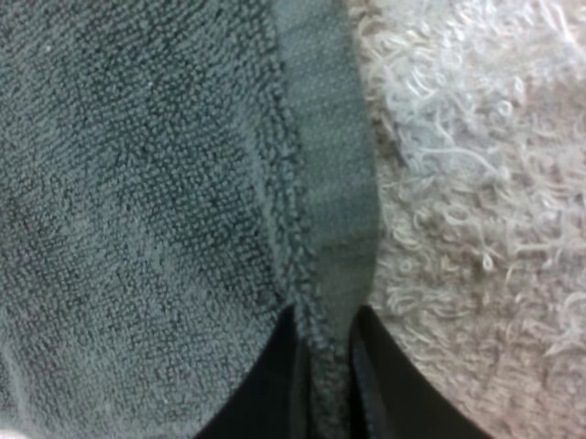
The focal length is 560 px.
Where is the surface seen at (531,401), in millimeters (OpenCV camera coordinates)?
(46, 34, 111)

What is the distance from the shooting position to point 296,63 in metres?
0.106

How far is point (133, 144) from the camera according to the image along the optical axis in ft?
0.436

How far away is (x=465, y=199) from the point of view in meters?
0.105

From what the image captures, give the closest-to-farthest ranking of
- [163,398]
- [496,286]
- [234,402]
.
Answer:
[234,402] → [496,286] → [163,398]

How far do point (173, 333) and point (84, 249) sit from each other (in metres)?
0.034

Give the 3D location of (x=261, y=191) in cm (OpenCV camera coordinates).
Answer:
(-0.8, -0.8, 11.7)

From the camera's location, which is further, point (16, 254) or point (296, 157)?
point (16, 254)

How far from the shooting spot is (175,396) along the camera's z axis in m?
0.151

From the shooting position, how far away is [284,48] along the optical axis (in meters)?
0.107

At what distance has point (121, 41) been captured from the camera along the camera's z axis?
126mm

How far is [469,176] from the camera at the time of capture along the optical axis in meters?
0.104

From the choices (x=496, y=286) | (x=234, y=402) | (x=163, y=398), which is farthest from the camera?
(x=163, y=398)

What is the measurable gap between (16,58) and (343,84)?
0.089 metres

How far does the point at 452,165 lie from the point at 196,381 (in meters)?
0.087

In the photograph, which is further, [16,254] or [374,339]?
[16,254]

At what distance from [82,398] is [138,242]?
61 millimetres

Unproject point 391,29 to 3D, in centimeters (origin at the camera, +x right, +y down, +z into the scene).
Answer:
(1.7, -3.7, 10.4)

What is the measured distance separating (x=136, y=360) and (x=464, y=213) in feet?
0.319

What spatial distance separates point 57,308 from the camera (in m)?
0.163

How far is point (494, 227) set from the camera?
0.342 ft

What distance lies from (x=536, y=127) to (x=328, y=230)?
41 mm

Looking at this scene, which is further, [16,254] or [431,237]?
[16,254]
